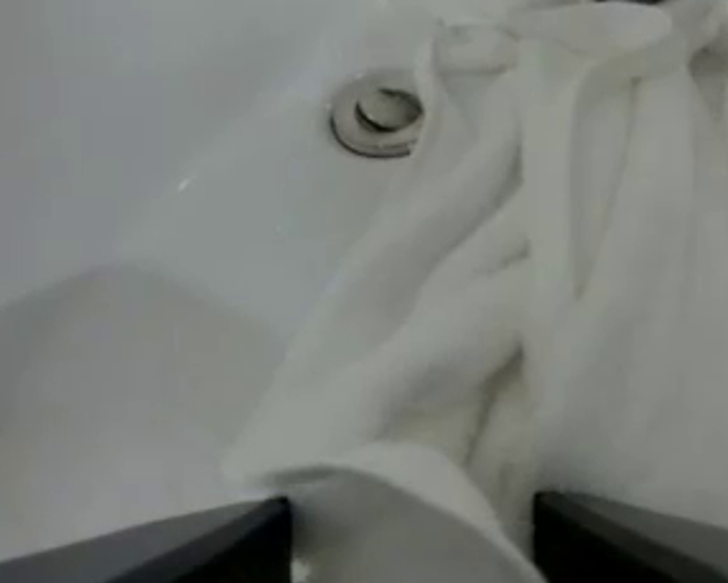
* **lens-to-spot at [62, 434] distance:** 13.4 centimeters
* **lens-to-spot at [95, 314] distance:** 15.4 centimeters
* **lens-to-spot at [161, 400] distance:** 14.0 centimeters
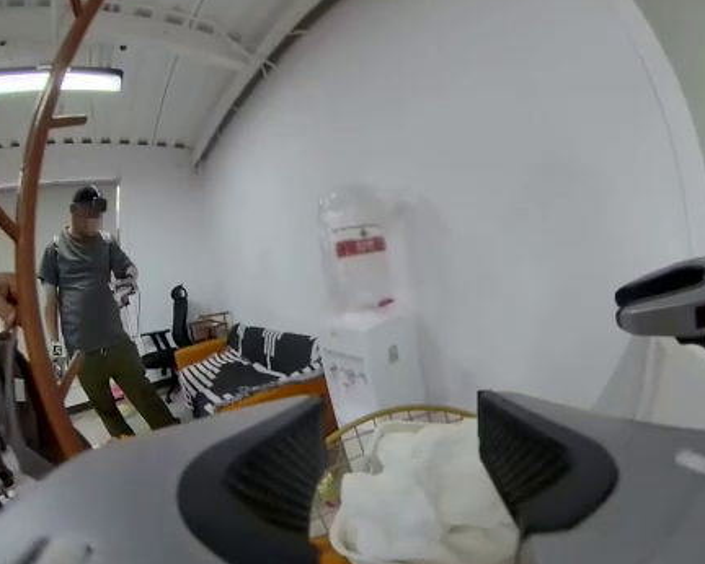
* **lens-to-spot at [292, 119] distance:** 142.4 centimeters
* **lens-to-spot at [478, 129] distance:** 66.7 centimeters
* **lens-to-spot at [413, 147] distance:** 85.6 centimeters
